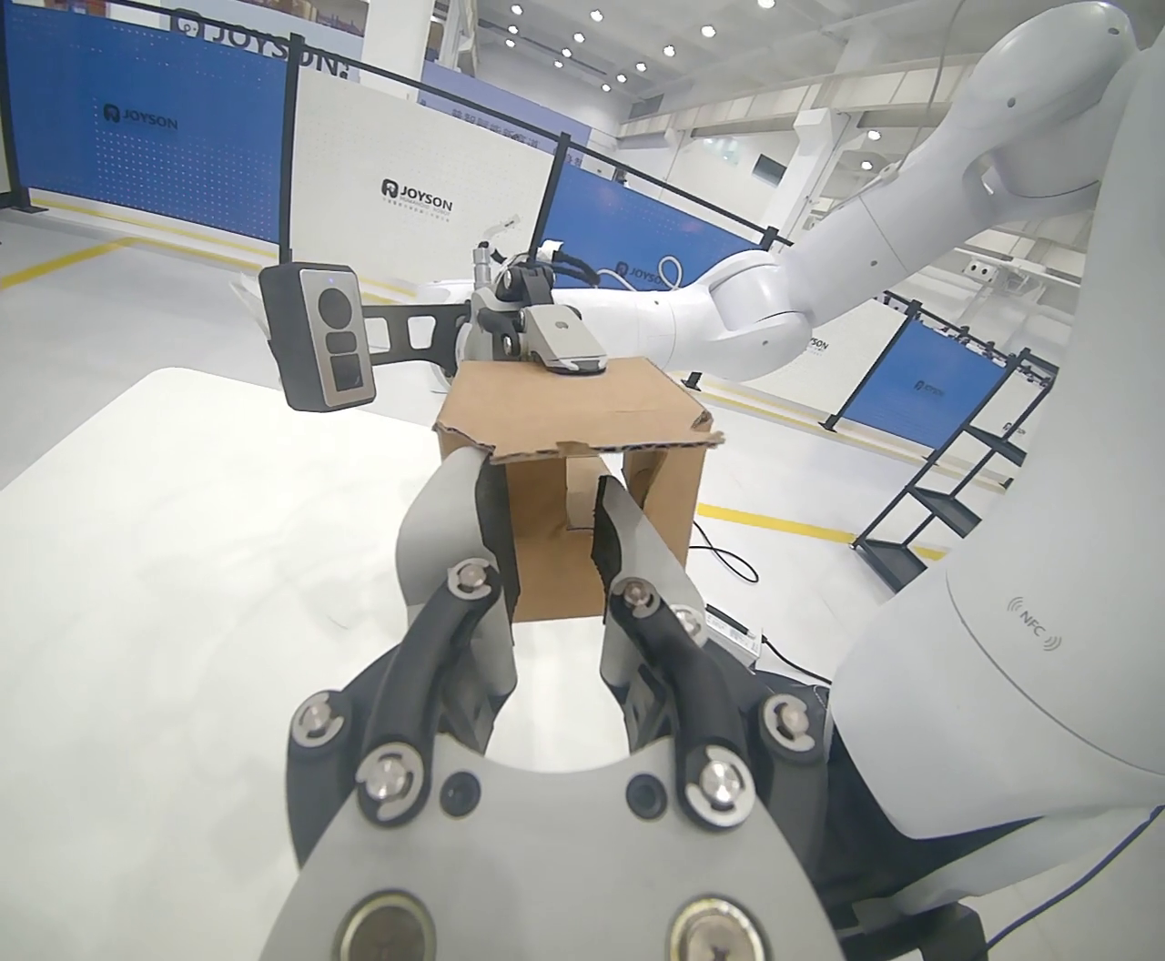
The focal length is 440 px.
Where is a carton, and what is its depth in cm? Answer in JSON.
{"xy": [548, 425], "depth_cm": 12.4}
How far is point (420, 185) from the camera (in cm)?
238.3
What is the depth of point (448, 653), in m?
0.08
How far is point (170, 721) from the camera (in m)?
0.26
